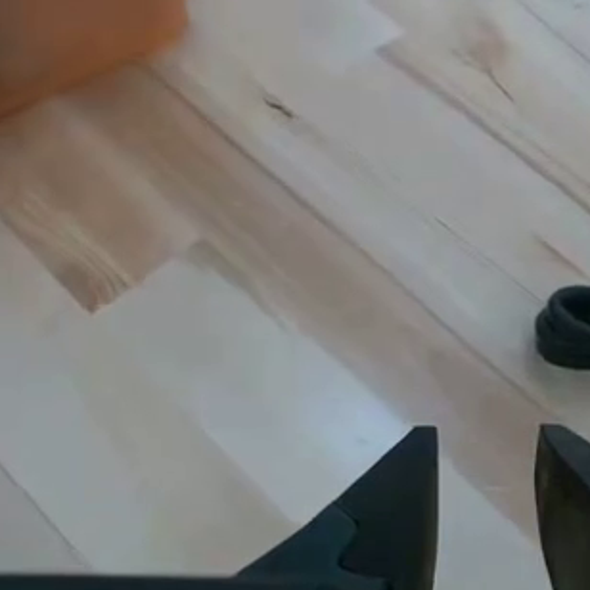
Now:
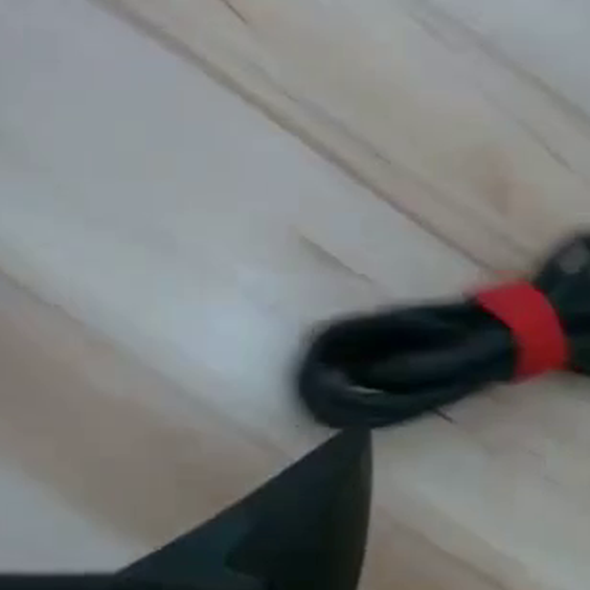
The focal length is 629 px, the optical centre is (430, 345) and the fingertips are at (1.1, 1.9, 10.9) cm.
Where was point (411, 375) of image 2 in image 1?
out of view
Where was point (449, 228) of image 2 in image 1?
out of view
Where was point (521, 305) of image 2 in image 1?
out of view
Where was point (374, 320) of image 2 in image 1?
out of view
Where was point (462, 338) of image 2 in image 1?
out of view
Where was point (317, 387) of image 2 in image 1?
[553, 322]
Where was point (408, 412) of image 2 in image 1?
out of view
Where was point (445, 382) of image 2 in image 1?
out of view
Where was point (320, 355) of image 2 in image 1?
[555, 303]
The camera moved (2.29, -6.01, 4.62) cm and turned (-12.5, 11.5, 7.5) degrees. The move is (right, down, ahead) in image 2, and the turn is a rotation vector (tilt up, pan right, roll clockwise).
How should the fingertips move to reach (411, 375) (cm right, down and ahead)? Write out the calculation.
In image 1: out of view, so can't triangulate
Depth by eye ≈ 14.5 cm
Right of the camera = (x − centre x) × depth ÷ focal length = (411 − 430) × 14.5 ÷ 629 = -0.4 cm
Down from the camera = (y − centre y) × depth ÷ focal length = (375 − 345) × 14.5 ÷ 629 = 0.7 cm
From the fingertips = (right, down, depth) − fingertips = (-0.4, 0.7, 14.5) − (1.1, 1.9, 10.9) = (-1.5, -1.2, 3.6) cm
Would closing now pinch that exact spot? no
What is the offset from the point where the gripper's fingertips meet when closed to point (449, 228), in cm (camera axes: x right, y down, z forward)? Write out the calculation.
In image 1: out of view, so can't triangulate
Depth by eye ≈ 19.1 cm
Right of the camera = (x − centre x) × depth ÷ focal length = (449 − 430) × 19.1 ÷ 629 = 0.6 cm
Down from the camera = (y − centre y) × depth ÷ focal length = (228 − 345) × 19.1 ÷ 629 = -3.6 cm
From the fingertips = (right, down, depth) − fingertips = (0.6, -3.6, 19.1) − (1.1, 1.9, 10.9) = (-0.5, -5.5, 8.2) cm
Would closing now pinch that exact spot? no
